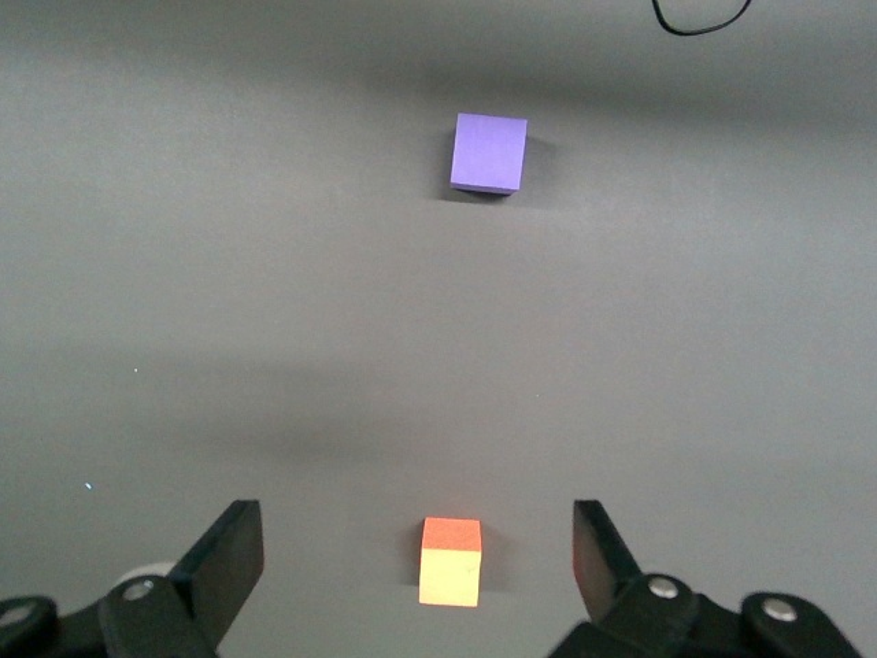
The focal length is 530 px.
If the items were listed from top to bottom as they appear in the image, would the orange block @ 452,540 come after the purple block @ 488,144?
yes
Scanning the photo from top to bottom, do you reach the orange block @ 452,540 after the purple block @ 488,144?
yes
